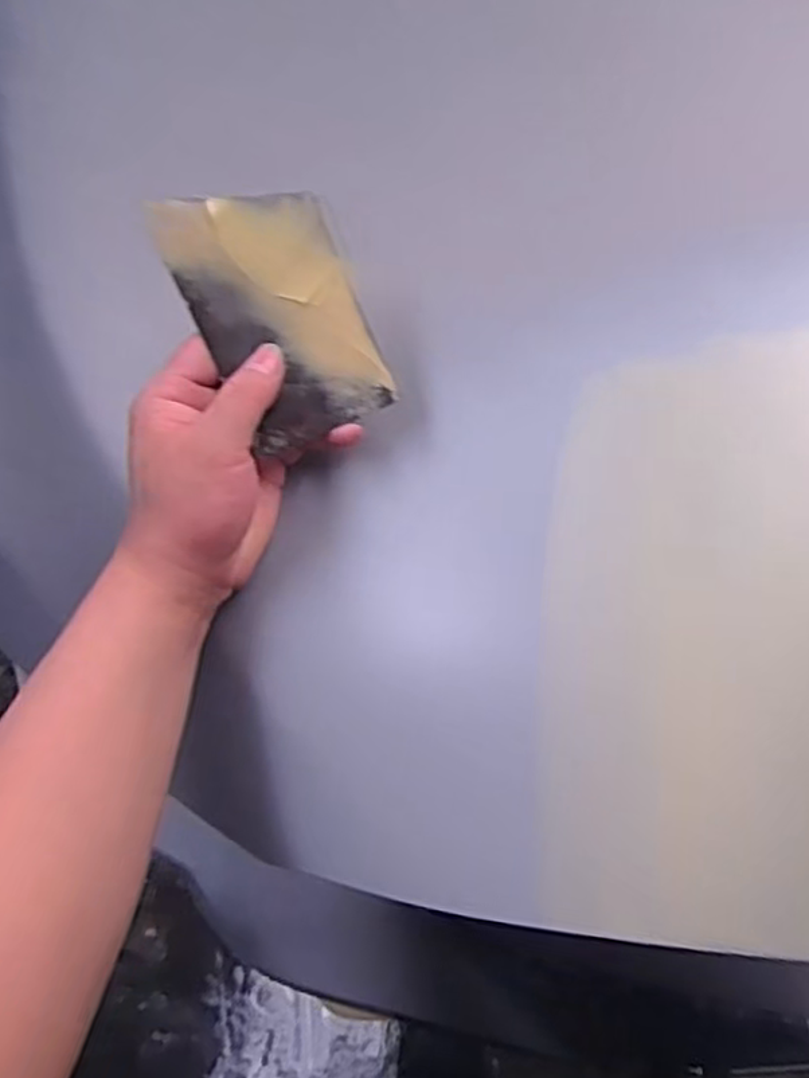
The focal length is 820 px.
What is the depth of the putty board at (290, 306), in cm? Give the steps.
Opposite edges: (168, 200), (295, 463)
Real span ~ 13.5 cm
Span in pixels = sqrt((295 - 168)**2 + (463 - 200)**2) = 292 px
Depth = focal length * real span / span in pixels = 820 * 13.5 / 292 = 37.9 cm
